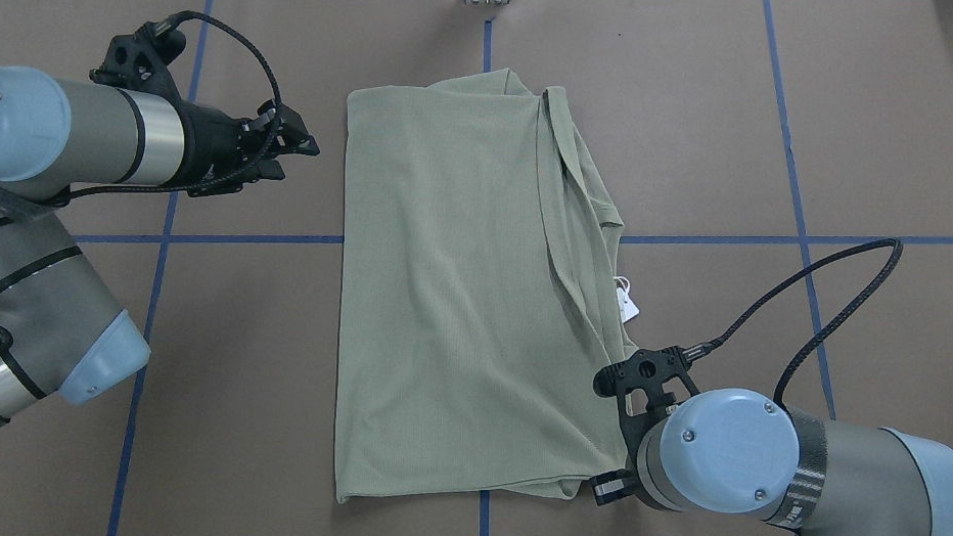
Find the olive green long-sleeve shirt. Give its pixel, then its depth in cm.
(479, 231), 88.9 cm
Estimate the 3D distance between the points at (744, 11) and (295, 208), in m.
0.694
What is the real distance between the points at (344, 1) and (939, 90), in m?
0.842
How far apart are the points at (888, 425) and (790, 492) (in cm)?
44.9
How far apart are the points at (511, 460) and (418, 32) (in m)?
0.625
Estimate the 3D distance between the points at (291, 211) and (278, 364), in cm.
20.3
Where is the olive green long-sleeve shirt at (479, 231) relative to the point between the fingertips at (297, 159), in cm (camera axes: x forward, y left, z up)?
11.6, -19.3, -6.3
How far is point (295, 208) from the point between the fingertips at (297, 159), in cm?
14.4
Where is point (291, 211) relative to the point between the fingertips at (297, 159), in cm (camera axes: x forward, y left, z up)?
13.4, 4.5, -3.5
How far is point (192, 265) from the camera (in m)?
0.884
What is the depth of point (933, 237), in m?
0.901
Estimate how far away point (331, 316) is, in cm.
85.9
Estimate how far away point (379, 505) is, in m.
0.786
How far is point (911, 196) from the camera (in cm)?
93.0
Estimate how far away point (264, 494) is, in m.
0.787
